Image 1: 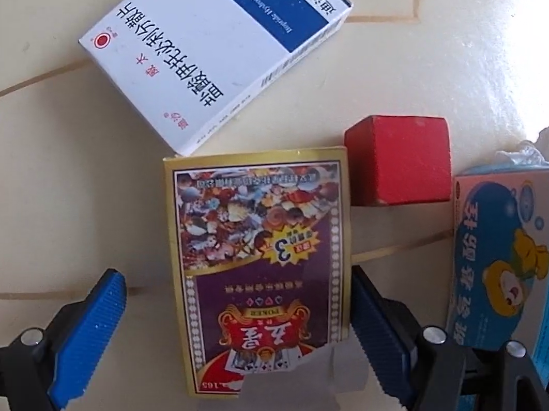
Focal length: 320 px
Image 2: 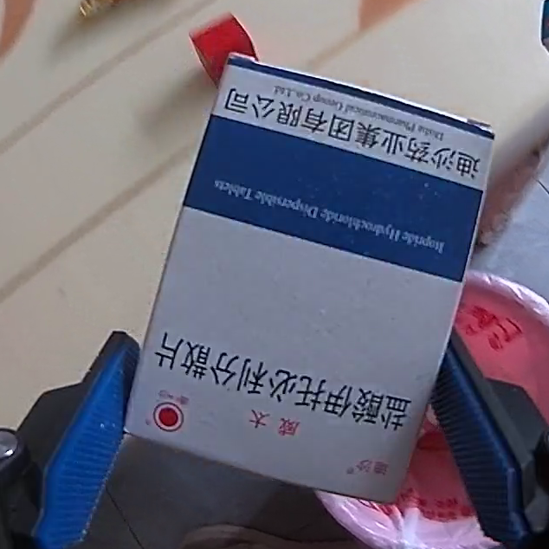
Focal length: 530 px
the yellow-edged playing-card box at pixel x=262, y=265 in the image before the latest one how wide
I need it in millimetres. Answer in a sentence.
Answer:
From the image, the width of the yellow-edged playing-card box at pixel x=262, y=265 in the image before the latest one is estimated at 58 millimeters.
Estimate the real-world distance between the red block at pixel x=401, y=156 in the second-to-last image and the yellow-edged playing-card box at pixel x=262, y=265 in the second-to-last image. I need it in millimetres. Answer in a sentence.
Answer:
The distance from the red block at pixel x=401, y=156 in the second-to-last image to the yellow-edged playing-card box at pixel x=262, y=265 in the second-to-last image is 56 millimeters.
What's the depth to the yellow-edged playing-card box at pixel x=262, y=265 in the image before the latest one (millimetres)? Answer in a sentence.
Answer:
The yellow-edged playing-card box at pixel x=262, y=265 in the image before the latest one lies at roughly 99 millimeters from the camera.
